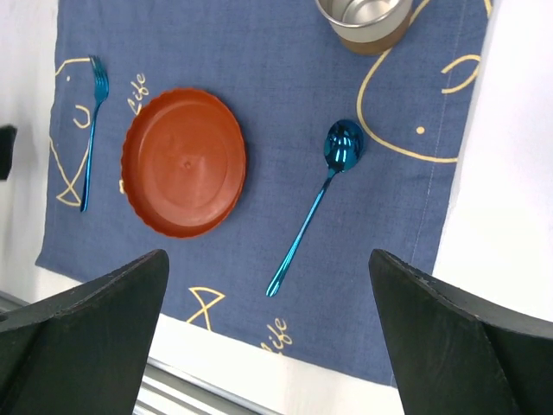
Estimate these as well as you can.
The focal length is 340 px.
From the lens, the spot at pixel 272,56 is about 36 cm away.
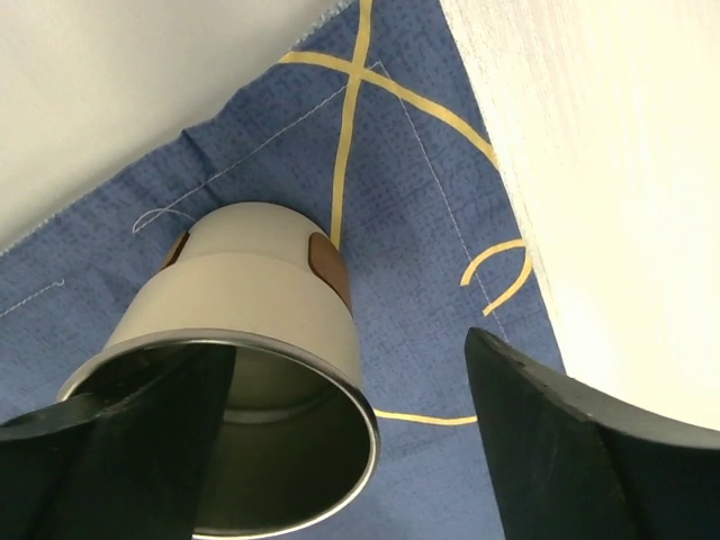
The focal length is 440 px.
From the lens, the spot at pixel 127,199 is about 15 cm away.
